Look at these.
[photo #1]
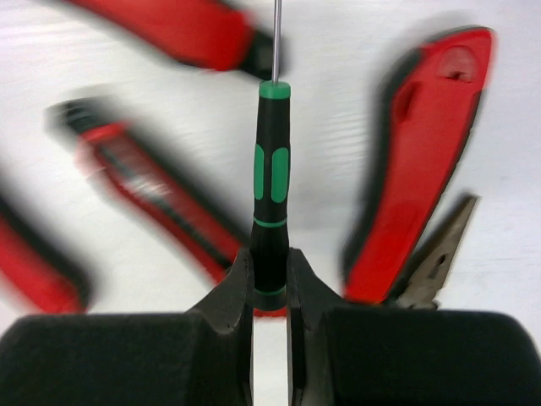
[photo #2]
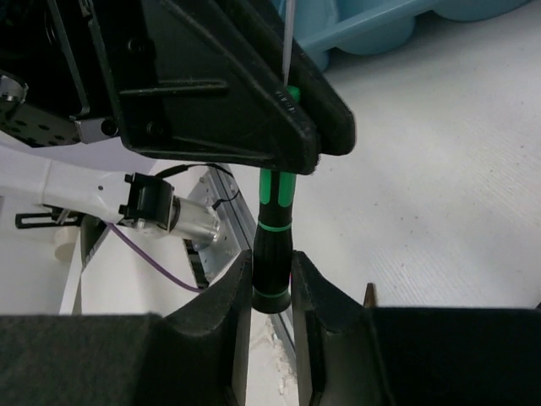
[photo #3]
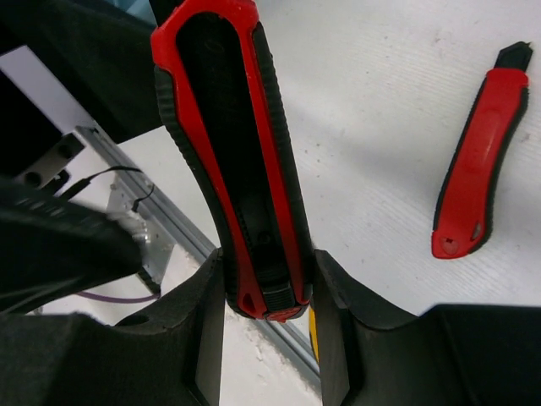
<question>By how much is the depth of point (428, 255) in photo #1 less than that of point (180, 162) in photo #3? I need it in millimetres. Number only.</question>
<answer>302</answer>
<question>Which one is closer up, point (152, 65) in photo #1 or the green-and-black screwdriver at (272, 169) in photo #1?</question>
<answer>green-and-black screwdriver at (272, 169) in photo #1</answer>
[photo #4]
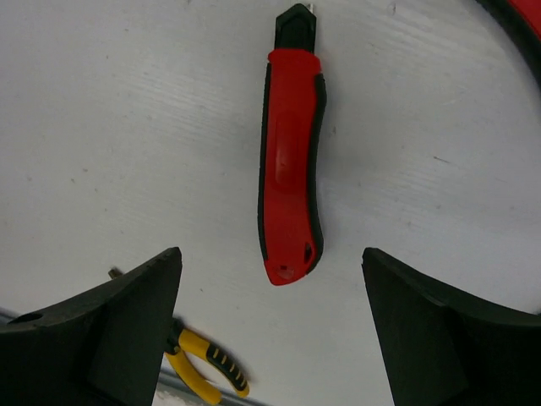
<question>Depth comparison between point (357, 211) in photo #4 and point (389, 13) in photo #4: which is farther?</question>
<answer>point (357, 211) in photo #4</answer>
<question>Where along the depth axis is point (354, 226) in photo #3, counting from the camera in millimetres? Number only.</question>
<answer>317</answer>
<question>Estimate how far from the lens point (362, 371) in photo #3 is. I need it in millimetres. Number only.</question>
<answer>61</answer>
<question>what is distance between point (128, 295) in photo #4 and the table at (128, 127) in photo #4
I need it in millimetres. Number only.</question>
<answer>145</answer>
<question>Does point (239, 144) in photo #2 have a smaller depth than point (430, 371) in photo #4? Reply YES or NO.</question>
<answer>NO</answer>
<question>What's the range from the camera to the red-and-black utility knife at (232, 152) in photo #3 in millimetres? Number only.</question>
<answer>105</answer>
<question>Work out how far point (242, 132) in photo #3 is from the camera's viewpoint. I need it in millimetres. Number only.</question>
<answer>102</answer>
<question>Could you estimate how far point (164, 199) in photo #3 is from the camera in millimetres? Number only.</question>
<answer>512</answer>
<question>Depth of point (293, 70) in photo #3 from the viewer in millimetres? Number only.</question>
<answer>347</answer>
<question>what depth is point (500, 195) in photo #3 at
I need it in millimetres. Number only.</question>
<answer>242</answer>
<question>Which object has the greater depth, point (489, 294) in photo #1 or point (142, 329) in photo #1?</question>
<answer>point (489, 294) in photo #1</answer>
